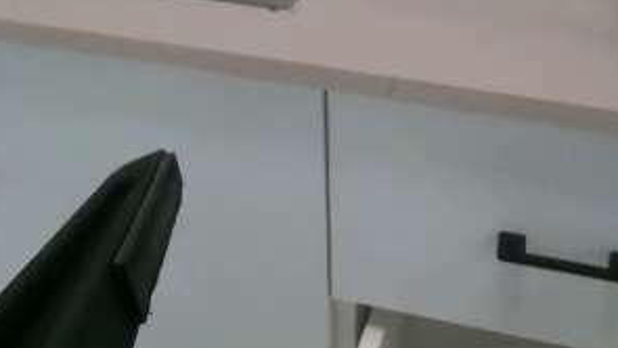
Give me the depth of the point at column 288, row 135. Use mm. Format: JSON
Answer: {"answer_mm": 509}
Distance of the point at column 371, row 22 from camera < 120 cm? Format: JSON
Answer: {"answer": true}
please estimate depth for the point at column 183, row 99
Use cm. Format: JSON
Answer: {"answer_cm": 52.2}
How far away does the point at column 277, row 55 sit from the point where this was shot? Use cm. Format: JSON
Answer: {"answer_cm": 46.3}
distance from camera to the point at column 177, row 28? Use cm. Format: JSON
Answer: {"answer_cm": 50.0}
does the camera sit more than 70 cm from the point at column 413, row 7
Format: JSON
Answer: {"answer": false}
